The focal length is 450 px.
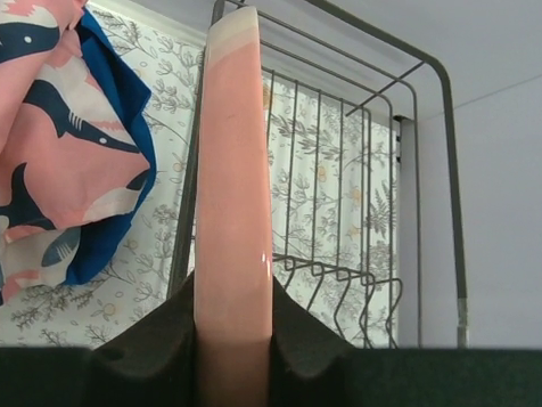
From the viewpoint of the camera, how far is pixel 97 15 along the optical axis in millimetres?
373

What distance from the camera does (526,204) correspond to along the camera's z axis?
49.2 cm

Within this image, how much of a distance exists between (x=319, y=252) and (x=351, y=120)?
0.171 metres

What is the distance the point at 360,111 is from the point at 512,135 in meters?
0.170

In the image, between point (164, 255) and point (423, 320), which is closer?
point (164, 255)

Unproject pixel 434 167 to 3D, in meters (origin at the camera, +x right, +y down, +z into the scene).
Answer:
(0.208, -0.046, 0.588)

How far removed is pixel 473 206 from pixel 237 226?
0.505m

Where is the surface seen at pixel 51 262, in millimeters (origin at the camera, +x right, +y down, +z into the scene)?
(-149, 40, 292)

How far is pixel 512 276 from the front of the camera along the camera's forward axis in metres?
0.484

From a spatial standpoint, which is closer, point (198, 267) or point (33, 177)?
point (198, 267)

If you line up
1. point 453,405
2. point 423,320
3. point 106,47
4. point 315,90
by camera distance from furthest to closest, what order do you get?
1. point 423,320
2. point 315,90
3. point 106,47
4. point 453,405

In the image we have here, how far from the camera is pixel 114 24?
1.257 ft

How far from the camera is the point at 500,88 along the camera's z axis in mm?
533

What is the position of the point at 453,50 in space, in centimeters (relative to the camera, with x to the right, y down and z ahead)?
(18.4, -15.4, 46.8)

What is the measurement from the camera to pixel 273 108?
476mm

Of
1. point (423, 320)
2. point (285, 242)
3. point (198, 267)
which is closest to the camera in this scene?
point (198, 267)

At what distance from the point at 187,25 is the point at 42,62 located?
0.204 metres

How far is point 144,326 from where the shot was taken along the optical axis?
8.8 cm

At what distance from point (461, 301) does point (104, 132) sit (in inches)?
12.71

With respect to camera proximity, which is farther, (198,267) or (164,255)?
(164,255)

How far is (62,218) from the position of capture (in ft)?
0.863

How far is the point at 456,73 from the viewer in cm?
50.8

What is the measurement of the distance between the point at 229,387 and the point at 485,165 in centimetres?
52.7
